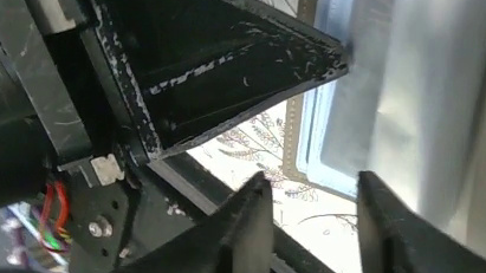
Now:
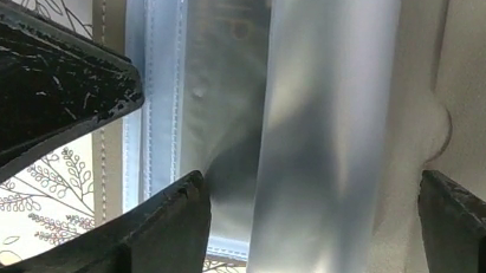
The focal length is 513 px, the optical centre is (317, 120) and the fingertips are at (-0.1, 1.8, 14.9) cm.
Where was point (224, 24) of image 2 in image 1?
[372, 23]
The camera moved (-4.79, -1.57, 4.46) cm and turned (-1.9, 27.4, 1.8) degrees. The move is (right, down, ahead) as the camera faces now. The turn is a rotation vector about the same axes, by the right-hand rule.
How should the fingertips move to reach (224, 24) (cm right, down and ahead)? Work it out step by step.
Match in image 1: (372, 23)
Lens distortion: small
Corrected for the turn = (372, 23) rotated by (1.9, -27.4, -1.8) degrees = (113, 0)
Parallax in x = 113 − 224 = -111 px
Pixels from centre = 113 − 317 = -204 px
Depth = (focal length × move right − pixels from centre × move ahead) / parallax = (513 × (-4.79) − (-204) × 4.46) / (-111) = (-2457.27 − (-909.84)) / (-111) = -1547.43 / (-111) = 13.9 cm
Right of the camera = (x − centre x) × depth / focal length = (224 − 317) × 13.9 / 513 = -2.5 cm
Down from the camera = (y − centre y) × depth / focal length = (24 − 120) × 13.9 / 513 = -2.6 cm
From the fingertips = (right, down, depth) − fingertips = (-2.5, -2.6, 13.9) − (-0.1, 1.8, 14.9) = (-2.4, -4.4, -1.0) cm
Between the fingers? no
